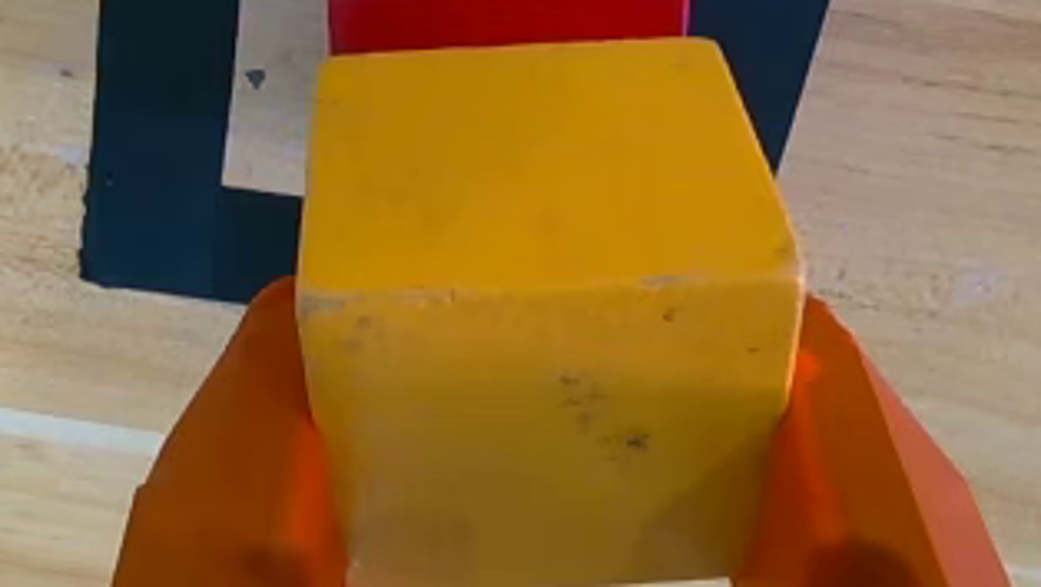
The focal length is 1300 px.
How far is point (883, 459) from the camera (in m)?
0.110
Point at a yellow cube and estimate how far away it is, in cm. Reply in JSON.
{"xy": [548, 240], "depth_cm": 11.3}
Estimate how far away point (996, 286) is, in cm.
20.2
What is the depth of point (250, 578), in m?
0.101
